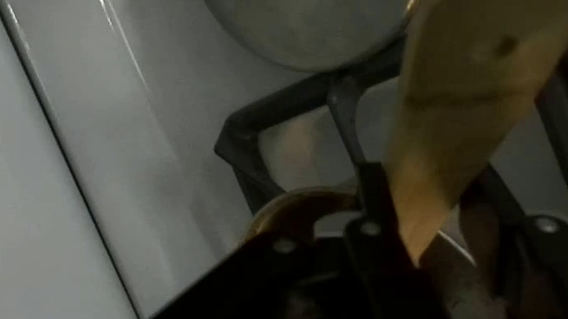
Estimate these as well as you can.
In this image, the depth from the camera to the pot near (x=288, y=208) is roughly 0.30 meters.
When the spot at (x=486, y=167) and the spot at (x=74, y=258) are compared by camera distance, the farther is the spot at (x=74, y=258).
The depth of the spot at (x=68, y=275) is 0.34 meters.
